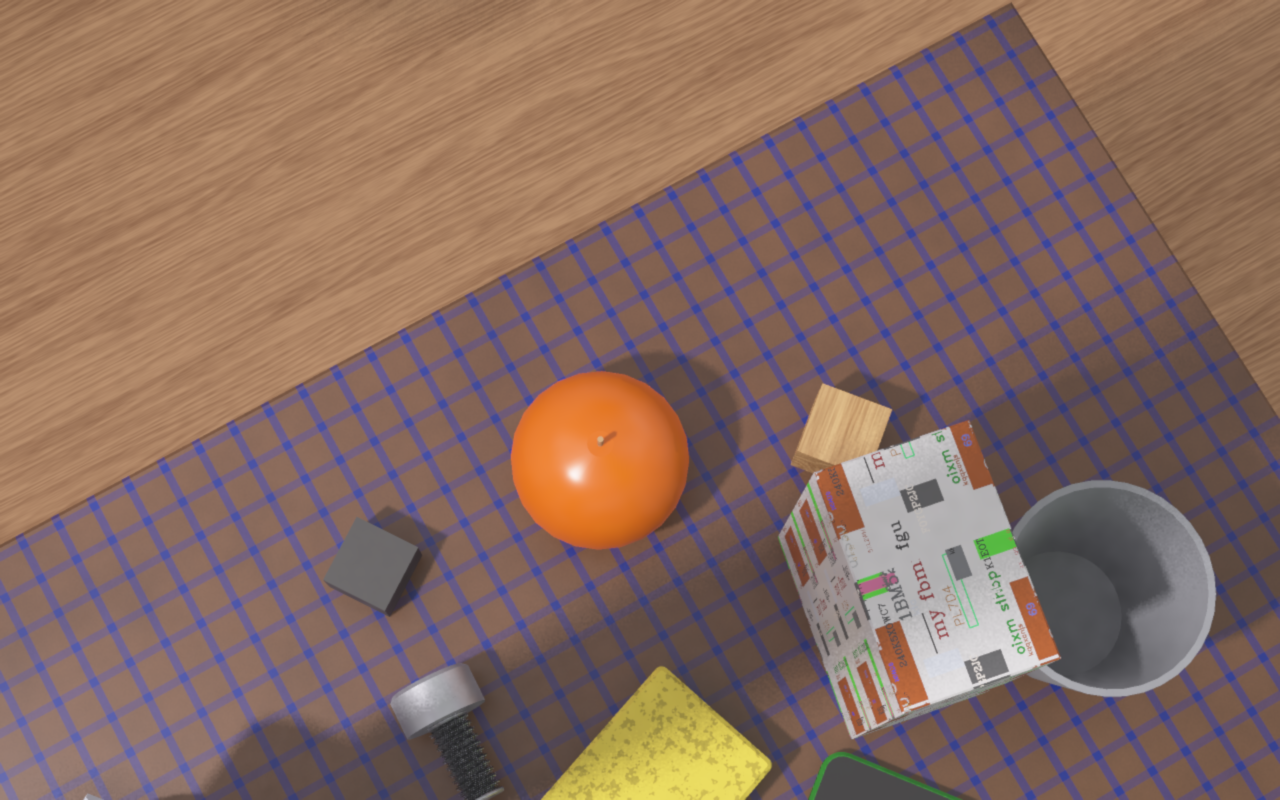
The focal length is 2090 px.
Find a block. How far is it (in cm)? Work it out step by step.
Pixel: (373, 566)
Opposite edges: (339, 549), (406, 583)
Size in the image = √((406 - 339)² + (583 - 549)²) = 75 px
True size ≈ 3.4 cm
Depth = focal length · true size / size in the image = 2090 · 3.4 / 75 = 94.7 cm
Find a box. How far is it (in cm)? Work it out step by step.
Pixel: (913, 580)
Opposite edges: (867, 454), (956, 701)
Size in the image = √((956 - 867)² + (701 - 454)²) = 263 px
True size ≈ 9.9 cm
Depth = focal length · true size / size in the image = 2090 · 9.9 / 263 = 78.7 cm
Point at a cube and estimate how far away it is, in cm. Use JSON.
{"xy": [839, 430], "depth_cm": 94.1}
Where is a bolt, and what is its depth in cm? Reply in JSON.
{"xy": [448, 726], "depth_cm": 91.6}
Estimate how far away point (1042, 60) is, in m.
1.017
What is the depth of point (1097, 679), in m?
0.910
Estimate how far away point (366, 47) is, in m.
2.012
